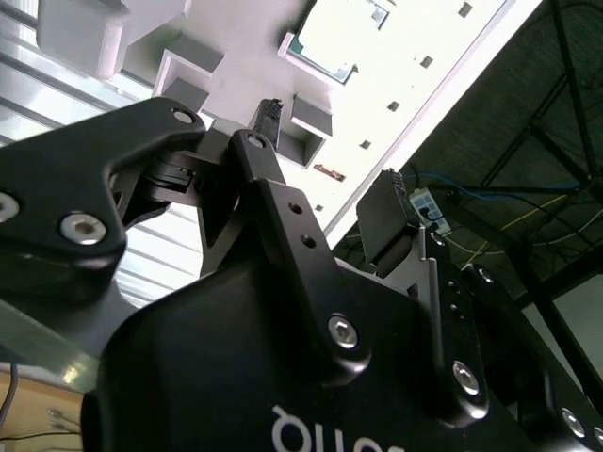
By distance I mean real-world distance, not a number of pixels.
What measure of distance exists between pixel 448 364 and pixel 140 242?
391mm

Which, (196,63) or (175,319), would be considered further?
(196,63)

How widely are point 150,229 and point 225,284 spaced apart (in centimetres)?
35.2

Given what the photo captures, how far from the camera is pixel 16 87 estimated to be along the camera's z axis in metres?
0.30

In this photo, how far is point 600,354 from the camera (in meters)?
1.05

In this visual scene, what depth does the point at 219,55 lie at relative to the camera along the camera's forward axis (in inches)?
10.65

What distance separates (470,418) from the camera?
0.07 meters

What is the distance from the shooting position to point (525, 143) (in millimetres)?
1151

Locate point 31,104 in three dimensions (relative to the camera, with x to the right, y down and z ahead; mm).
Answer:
(-225, -102, 310)

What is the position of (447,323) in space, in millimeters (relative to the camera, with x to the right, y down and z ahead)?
(34, 23, 87)

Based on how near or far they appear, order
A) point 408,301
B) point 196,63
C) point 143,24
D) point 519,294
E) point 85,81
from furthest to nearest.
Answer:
1. point 519,294
2. point 85,81
3. point 196,63
4. point 143,24
5. point 408,301

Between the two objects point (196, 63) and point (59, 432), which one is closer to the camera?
point (196, 63)

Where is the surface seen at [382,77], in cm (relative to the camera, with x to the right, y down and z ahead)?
(6.3, -11.3, 28.6)

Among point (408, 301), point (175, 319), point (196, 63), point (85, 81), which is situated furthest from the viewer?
point (85, 81)

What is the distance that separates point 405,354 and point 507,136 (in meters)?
1.27

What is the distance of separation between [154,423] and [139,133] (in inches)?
2.62

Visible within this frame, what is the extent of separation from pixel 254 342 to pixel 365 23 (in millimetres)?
239

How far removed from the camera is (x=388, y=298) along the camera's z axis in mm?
96

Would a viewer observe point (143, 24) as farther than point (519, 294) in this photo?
No

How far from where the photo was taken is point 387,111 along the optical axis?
0.994 ft

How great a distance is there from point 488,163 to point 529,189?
9.20 inches

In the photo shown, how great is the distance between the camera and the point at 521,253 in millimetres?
1385

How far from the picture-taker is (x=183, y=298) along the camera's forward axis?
69mm
